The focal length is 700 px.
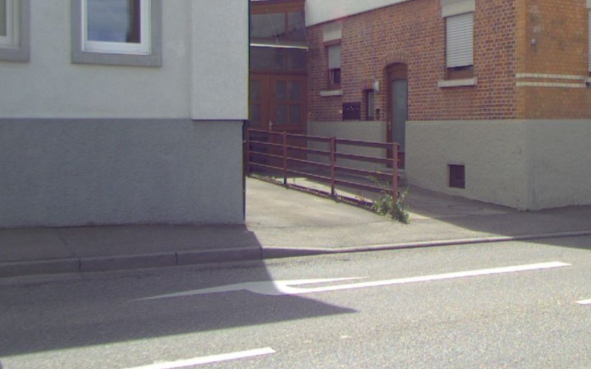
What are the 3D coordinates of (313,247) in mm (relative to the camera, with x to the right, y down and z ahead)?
(228, 731, 8637)

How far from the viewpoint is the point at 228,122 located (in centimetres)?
995

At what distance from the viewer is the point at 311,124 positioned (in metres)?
19.9

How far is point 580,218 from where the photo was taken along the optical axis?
1179 cm

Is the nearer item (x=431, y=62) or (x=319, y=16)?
(x=431, y=62)

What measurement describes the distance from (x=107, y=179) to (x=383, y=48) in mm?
9070

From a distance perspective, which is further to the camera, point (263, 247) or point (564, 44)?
point (564, 44)

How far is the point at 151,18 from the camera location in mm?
9367

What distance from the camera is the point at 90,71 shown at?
9.15m

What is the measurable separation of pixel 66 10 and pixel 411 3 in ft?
28.6

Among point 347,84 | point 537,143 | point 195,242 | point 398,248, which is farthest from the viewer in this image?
point 347,84

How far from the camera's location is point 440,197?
14.0 meters

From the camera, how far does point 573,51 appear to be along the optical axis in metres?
13.2

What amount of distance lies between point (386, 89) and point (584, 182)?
5338mm

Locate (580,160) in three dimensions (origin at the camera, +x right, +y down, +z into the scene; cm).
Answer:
(563, -45, 1337)

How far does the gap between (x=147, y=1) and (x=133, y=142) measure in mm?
1820

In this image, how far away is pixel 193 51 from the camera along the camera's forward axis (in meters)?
9.64

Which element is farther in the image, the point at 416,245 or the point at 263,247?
the point at 416,245

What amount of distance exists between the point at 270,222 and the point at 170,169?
1721 mm

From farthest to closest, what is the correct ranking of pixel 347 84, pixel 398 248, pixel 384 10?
pixel 347 84 > pixel 384 10 > pixel 398 248

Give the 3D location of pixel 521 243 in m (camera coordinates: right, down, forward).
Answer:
(3.11, 0.78, 9.44)

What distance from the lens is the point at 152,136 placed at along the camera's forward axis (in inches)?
375

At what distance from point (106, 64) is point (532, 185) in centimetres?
793
